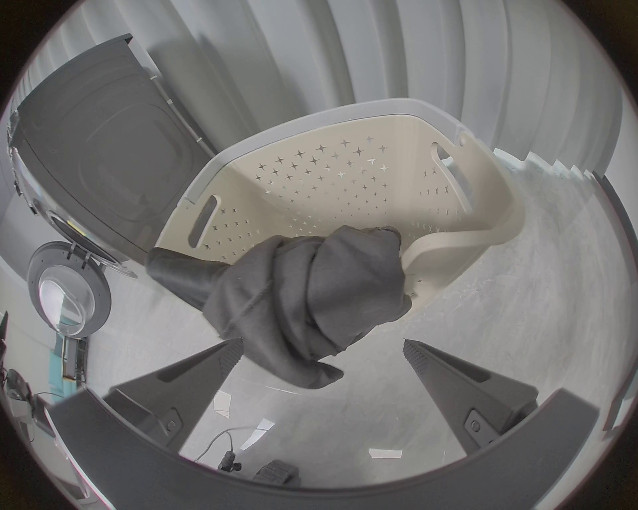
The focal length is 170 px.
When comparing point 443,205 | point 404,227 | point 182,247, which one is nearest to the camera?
point 443,205

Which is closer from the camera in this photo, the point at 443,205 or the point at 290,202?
the point at 443,205

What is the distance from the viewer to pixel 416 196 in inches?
10.76

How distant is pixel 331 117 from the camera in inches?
8.82

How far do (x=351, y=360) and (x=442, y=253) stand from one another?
1.175 ft

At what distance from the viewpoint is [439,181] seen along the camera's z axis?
0.19 meters

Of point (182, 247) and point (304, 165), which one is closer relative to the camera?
point (182, 247)

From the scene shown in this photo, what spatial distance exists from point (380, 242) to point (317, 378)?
0.14m

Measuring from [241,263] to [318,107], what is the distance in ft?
1.96

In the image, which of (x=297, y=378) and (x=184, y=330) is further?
(x=184, y=330)

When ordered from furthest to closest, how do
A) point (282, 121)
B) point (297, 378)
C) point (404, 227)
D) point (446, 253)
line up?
point (282, 121) > point (404, 227) > point (297, 378) > point (446, 253)

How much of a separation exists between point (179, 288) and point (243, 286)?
3.72 inches

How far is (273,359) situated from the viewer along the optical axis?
118 mm

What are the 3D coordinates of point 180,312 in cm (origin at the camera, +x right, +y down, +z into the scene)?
(-60.1, 25.2, 59.6)

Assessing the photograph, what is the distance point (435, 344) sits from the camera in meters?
0.31

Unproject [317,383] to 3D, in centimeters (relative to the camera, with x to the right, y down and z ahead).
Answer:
(-0.2, 13.2, 15.0)

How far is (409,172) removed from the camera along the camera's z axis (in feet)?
0.85

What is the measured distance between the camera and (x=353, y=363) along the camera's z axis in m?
0.35

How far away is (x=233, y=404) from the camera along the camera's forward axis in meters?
0.36

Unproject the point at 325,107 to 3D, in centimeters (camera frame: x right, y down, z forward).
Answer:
(1.9, -46.9, 44.6)

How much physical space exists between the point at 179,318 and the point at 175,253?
0.63 metres

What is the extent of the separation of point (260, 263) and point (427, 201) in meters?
0.26

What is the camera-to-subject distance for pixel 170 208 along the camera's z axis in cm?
34.2
